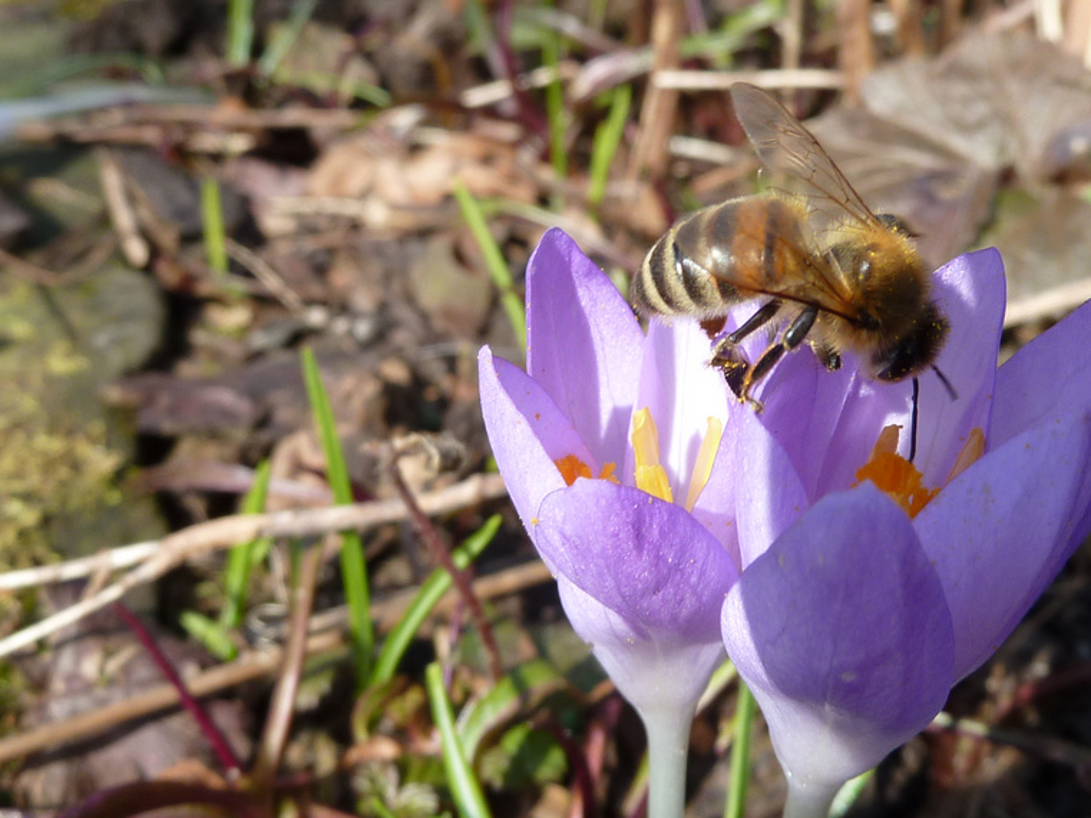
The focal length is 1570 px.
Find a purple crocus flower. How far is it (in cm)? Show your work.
Location: (621, 476)
Edge pixels: (555, 228), (691, 706)
Span in pixels = sqrt((691 - 555)**2 + (706 - 228)**2) = 497 px
Physical span ~ 2.3 cm
Depth = focal length * physical span / span in pixels = 1570 * 2.3 / 497 = 7.3 cm
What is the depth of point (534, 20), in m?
0.18
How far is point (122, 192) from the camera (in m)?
0.16
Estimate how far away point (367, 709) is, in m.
0.11
